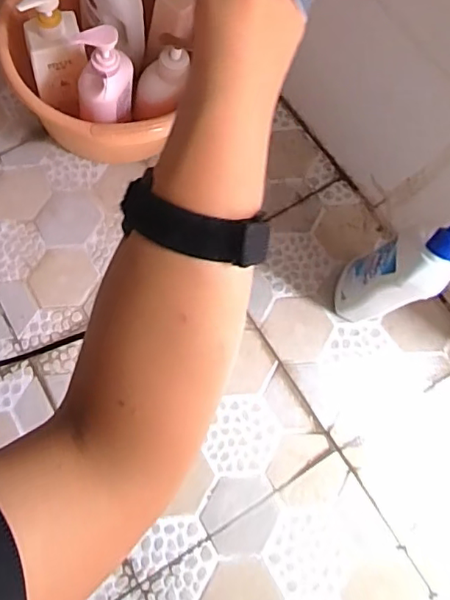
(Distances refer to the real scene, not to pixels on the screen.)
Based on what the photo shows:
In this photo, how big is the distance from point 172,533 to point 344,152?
588 millimetres

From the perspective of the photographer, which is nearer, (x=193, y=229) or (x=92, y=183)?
(x=193, y=229)

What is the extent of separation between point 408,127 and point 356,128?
9.9 cm

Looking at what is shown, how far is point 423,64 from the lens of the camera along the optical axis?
0.663 metres

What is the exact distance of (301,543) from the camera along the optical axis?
78.9cm

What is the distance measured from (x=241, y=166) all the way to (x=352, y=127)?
63.7cm

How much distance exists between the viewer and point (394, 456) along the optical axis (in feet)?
2.840

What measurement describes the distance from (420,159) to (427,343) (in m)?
0.260

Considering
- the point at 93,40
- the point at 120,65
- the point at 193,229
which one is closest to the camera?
the point at 193,229

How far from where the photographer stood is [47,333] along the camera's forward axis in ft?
2.535

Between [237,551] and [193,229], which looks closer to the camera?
[193,229]

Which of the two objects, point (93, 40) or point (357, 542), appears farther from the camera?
point (357, 542)

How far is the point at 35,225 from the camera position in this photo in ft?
2.608

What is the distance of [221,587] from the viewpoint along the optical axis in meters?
0.779

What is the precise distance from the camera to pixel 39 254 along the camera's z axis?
79.0cm

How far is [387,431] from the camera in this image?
881 mm

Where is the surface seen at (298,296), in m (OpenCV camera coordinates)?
(0.097, -0.019, 0.857)

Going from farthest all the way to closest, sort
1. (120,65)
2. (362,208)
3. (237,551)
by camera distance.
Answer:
(362,208) → (237,551) → (120,65)

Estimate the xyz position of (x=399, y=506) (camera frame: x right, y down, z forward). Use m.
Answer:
(0.200, 0.237, 0.832)

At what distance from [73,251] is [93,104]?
0.235m

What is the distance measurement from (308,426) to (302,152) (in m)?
0.406

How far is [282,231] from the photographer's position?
2.847ft

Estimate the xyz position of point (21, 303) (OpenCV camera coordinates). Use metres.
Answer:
(-0.302, 0.002, 0.776)
